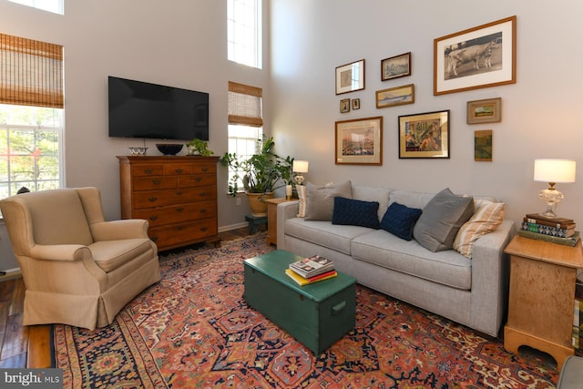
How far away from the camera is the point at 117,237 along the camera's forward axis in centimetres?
266

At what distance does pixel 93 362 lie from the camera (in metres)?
1.70

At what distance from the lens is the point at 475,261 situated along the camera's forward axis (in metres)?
1.92

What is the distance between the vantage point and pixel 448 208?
7.49ft

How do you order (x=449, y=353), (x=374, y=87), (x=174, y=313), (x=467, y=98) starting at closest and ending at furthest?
(x=449, y=353), (x=174, y=313), (x=467, y=98), (x=374, y=87)

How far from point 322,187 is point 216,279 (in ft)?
5.21

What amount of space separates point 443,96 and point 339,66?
4.98 ft

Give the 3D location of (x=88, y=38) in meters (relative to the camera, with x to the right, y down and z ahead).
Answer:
(-2.35, -1.80, 3.27)

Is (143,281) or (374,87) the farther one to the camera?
(374,87)

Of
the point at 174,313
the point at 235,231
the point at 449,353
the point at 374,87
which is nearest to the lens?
the point at 449,353

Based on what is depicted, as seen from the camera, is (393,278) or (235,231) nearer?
(393,278)

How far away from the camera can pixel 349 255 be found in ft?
8.90

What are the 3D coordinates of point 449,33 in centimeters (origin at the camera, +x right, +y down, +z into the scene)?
(161, -164, 288)

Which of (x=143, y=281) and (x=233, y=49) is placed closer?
(x=143, y=281)

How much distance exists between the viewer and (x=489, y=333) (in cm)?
188

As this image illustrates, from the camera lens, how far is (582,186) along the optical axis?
7.54 ft

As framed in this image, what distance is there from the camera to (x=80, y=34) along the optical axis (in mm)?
3213

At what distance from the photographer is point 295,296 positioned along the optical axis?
6.03 ft

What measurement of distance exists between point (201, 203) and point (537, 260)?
10.9ft

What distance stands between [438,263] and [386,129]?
6.25 ft

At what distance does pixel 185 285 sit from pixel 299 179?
2118 millimetres

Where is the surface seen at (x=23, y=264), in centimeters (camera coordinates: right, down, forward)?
(-198, 52, 209)

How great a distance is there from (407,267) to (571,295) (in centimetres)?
93
